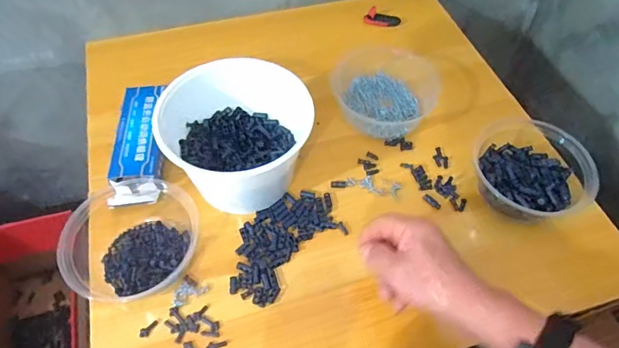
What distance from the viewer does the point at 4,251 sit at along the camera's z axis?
0.917 metres

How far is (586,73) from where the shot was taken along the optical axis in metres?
0.845

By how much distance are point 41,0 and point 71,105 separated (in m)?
0.197

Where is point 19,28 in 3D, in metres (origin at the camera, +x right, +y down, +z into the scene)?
(-0.431, -0.216, 0.660)

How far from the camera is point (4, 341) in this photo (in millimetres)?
874

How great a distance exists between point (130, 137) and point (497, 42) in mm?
738

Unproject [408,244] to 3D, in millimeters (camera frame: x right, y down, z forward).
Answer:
(87, 62, 389)

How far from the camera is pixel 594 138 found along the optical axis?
2.928ft

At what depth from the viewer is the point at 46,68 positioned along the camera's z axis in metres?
0.729

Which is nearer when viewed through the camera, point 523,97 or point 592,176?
point 592,176

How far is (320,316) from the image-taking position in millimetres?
463

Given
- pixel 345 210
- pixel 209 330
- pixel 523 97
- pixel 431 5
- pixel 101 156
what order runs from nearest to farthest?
pixel 209 330 → pixel 345 210 → pixel 101 156 → pixel 431 5 → pixel 523 97

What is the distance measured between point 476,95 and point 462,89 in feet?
0.072

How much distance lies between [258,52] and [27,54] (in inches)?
14.29

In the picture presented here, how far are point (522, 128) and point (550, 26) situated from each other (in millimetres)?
433

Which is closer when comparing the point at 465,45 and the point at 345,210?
the point at 345,210

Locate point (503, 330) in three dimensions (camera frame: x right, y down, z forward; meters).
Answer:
(0.148, 0.119, 0.339)

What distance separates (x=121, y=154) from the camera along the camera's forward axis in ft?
1.784

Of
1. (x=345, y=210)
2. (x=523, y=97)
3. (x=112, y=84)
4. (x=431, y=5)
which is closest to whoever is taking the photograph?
(x=345, y=210)

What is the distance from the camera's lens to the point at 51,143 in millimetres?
838

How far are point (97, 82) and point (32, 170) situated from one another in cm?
35.3

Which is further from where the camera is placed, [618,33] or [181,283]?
[618,33]

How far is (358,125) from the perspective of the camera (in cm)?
59.4
